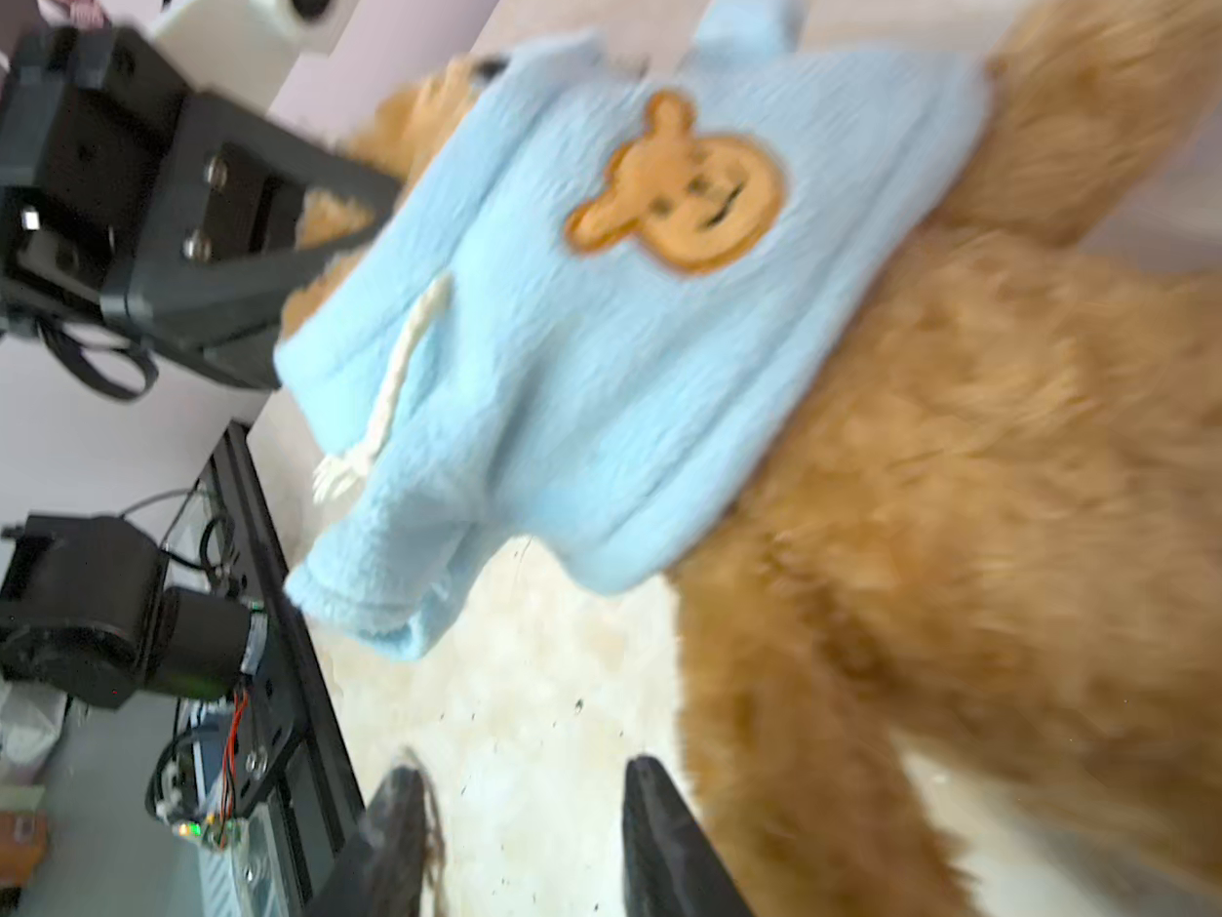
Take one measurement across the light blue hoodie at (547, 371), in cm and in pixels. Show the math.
Real span ≈ 13.9 cm
Edges: (342, 628), (802, 55)
Span in pixels = √((802 − 342)² + (628 − 55)²) = 735 px
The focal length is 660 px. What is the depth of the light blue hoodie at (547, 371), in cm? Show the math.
Distance from the camera = focal length × real span ÷ span in pixels = 660 × 13.9 ÷ 735 = 12.5 cm
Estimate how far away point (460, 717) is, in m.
0.294
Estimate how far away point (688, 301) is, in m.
0.115
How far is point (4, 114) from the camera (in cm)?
16.1
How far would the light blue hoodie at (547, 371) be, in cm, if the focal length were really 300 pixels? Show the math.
Distance from the camera = focal length × real span ÷ span in pixels = 300 × 13.9 ÷ 735 = 5.7 cm
